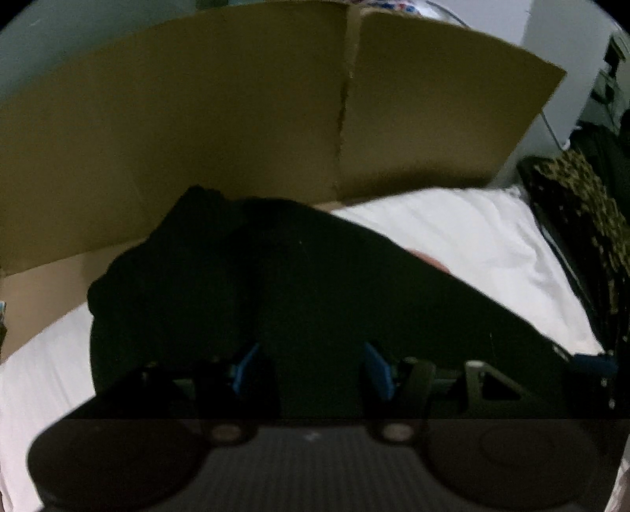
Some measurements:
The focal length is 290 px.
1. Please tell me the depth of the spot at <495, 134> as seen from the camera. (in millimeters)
It's roughly 248 millimeters from the lens.
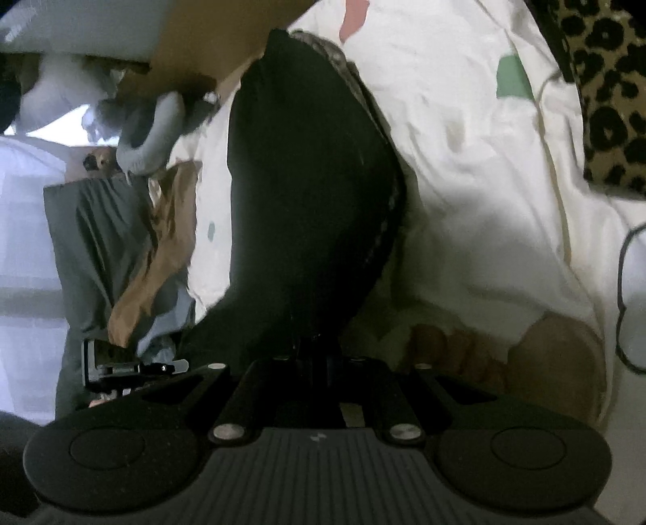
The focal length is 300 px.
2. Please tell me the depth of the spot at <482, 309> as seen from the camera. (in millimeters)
It's roughly 177 millimeters from the lens.
